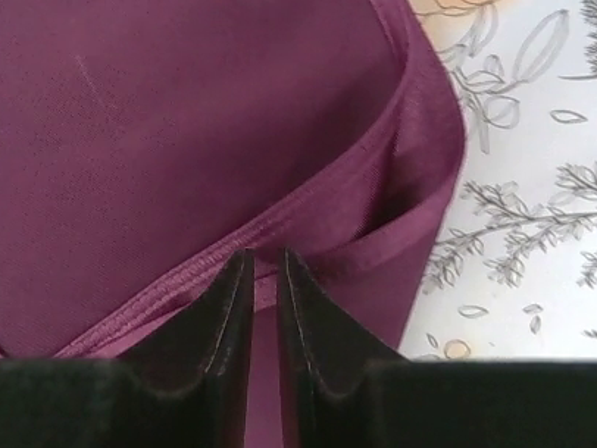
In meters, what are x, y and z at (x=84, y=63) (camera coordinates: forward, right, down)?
(0.148, -0.057, -0.043)

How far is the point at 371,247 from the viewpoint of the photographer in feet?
0.543

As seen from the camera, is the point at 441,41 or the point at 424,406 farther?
the point at 441,41

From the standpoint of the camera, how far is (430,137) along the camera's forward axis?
0.503 ft

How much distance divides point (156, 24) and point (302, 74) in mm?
40

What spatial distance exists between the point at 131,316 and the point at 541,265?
12.2cm

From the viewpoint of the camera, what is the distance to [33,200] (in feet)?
0.528

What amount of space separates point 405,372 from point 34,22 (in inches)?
5.64

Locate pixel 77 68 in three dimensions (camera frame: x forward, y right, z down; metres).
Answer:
(0.149, -0.059, -0.042)

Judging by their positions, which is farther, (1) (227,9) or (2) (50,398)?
(1) (227,9)

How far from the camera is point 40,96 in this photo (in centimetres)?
15.1

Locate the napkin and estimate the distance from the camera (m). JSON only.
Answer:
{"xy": [93, 50], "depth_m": 0.147}

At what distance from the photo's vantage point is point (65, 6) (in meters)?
0.143

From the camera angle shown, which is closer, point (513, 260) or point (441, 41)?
point (441, 41)

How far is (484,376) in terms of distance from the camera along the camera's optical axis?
0.113ft

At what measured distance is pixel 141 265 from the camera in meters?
0.169

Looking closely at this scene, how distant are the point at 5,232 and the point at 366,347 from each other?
124mm

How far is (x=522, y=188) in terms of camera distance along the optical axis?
16.4 centimetres
